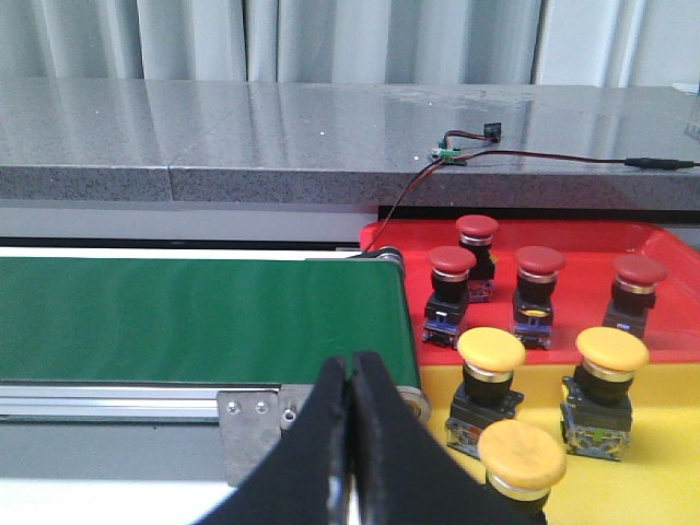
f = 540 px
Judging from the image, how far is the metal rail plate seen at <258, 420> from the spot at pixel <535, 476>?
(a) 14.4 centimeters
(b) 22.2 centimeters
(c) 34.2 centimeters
a
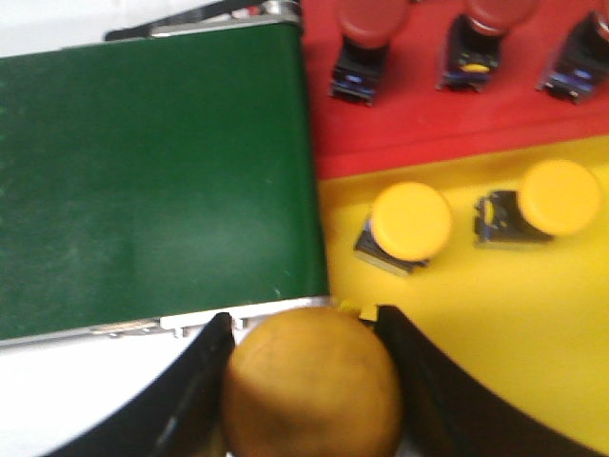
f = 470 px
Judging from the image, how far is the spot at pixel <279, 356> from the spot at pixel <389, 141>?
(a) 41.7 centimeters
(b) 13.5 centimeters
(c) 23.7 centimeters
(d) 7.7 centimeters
c
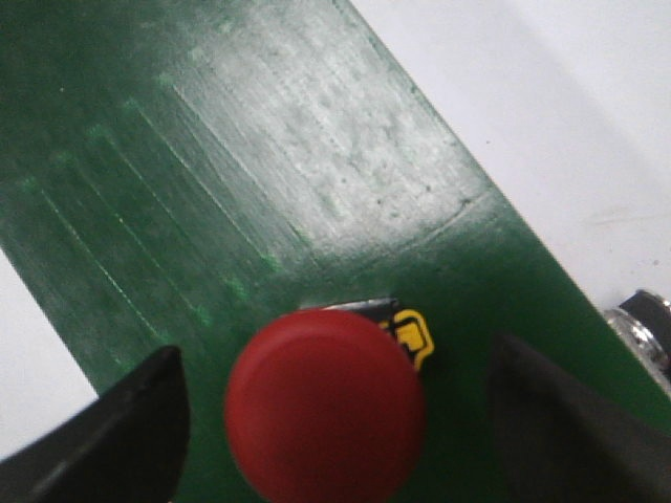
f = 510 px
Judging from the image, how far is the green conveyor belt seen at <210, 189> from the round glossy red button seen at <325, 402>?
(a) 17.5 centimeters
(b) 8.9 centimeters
b
